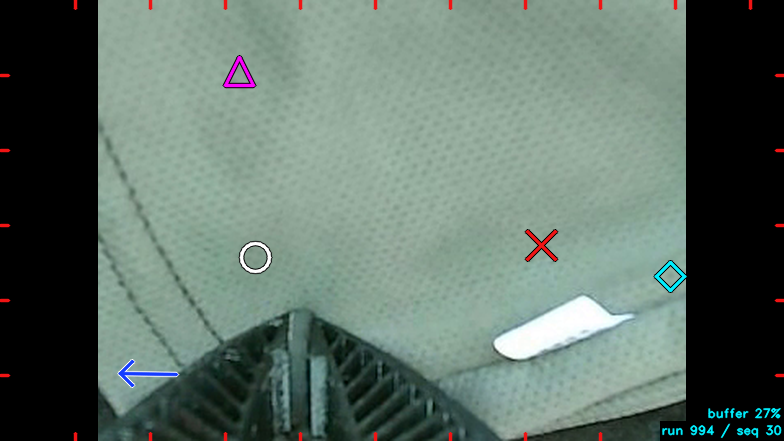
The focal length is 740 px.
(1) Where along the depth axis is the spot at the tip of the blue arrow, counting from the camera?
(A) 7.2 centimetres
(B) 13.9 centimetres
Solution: (B) 13.9 centimetres
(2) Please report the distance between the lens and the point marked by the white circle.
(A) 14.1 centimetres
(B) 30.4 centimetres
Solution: (A) 14.1 centimetres
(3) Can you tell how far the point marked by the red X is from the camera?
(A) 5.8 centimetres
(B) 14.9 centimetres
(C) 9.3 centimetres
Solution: (B) 14.9 centimetres
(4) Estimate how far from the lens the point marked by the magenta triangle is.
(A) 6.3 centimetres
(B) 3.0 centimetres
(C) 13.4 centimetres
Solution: (C) 13.4 centimetres
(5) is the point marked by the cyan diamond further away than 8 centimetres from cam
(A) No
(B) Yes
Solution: (B) Yes
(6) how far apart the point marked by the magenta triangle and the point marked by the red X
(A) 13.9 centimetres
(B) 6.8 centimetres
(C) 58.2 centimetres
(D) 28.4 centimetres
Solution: (B) 6.8 centimetres
